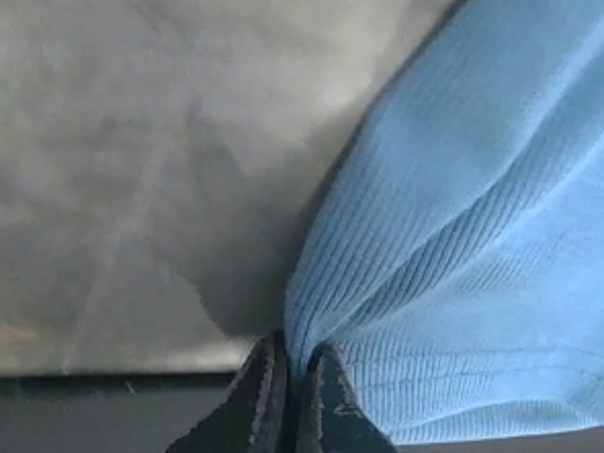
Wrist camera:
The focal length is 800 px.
Question: camera to the spot at (584, 312) distance pls
(in cm) Leave out the unit.
Answer: 17.7

Question: What's the range from the camera to the spot at (416, 185) in cm? Leave out the unit.
Answer: 13.0

Question: Estimate the distance that separates the spot at (416, 185) and the spot at (103, 429). (in cm) Leave out the unit.
Answer: 8.0

Question: What distance is the spot at (437, 238) from the camera at in cm? Leave out the unit.
Answer: 13.9

Question: How far into the scene is the spot at (213, 314), counting from the camera in cm? Leave out the unit.
Answer: 15.1

Question: Okay, how far behind the spot at (516, 74) does the spot at (103, 429) sit in cm? Leave out the unit.
Answer: 3.5

Question: From this vantage point, how far off is the spot at (295, 226) in cm? Leave out the unit.
Answer: 14.3

